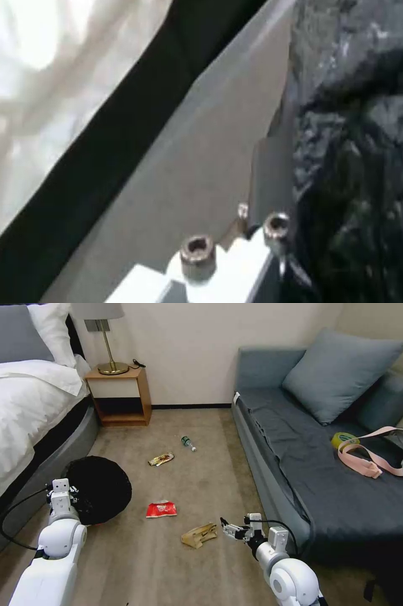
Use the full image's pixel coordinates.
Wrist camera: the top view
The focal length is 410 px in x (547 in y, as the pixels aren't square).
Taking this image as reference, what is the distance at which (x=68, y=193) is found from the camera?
1.538 feet

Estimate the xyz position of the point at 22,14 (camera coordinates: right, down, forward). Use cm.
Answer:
(-13.9, -8.2, 35.0)

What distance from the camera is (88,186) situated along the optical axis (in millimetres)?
491

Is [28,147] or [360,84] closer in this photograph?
[360,84]

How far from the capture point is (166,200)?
0.57 m

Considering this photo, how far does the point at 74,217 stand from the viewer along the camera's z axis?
48.2cm

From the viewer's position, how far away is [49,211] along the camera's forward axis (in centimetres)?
45.3

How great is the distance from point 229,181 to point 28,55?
13.66 inches

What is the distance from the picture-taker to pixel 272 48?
2.147 feet

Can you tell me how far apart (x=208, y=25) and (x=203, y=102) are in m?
0.09

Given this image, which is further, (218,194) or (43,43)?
(218,194)

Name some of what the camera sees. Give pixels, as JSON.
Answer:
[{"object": "crinkly black bag", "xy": [399, 81]}]

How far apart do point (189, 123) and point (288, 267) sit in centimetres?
48.1

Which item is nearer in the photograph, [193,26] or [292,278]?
[292,278]

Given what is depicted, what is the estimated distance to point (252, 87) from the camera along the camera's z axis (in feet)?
2.09

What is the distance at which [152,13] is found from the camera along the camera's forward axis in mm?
452

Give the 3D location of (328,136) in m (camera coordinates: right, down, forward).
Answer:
(0.030, -0.003, 0.091)

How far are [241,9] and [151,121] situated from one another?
21.2 cm
